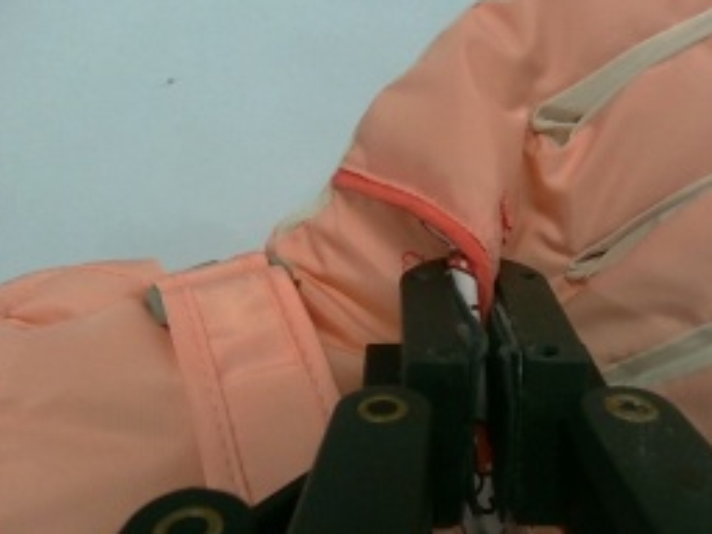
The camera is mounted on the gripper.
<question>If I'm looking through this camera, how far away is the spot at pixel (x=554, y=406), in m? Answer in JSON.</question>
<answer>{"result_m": 0.07}</answer>
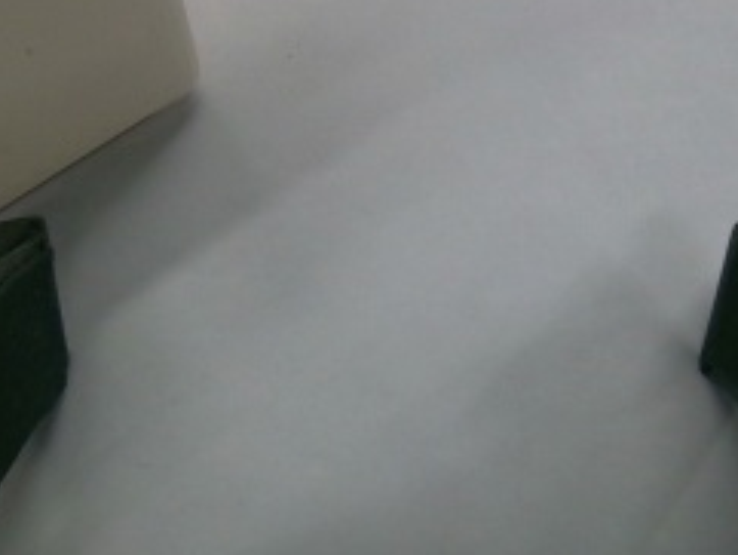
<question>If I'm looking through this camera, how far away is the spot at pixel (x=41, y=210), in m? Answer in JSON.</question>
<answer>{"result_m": 0.10}</answer>
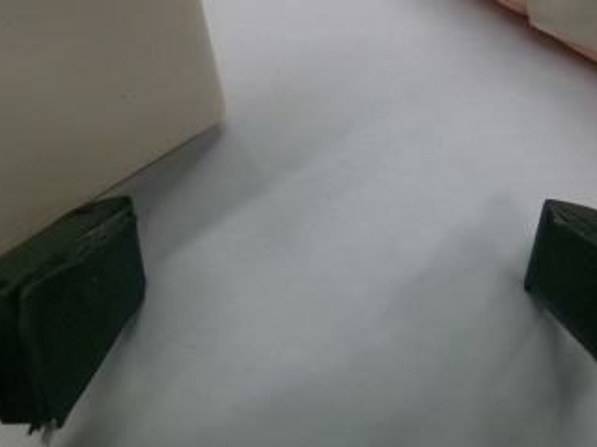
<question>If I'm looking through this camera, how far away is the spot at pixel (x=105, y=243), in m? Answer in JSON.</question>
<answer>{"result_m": 0.07}</answer>
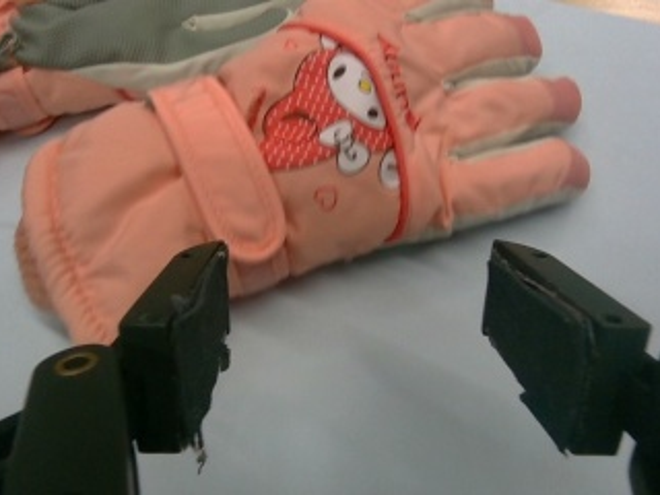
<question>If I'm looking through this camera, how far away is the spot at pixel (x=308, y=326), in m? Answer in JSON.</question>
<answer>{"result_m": 0.15}</answer>
